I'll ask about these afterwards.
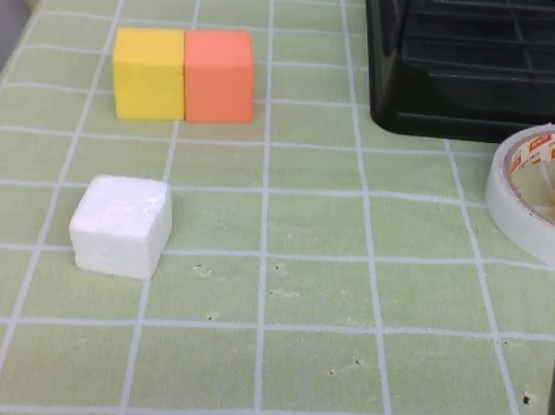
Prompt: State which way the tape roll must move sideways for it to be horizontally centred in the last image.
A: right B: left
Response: B: left

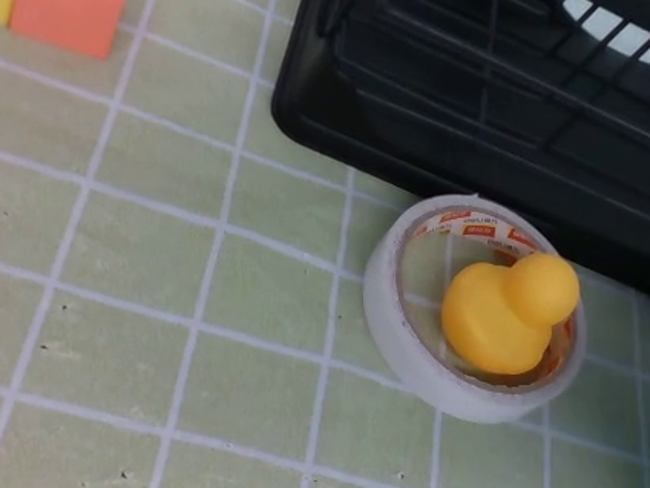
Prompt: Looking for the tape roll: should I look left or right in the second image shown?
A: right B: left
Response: A: right

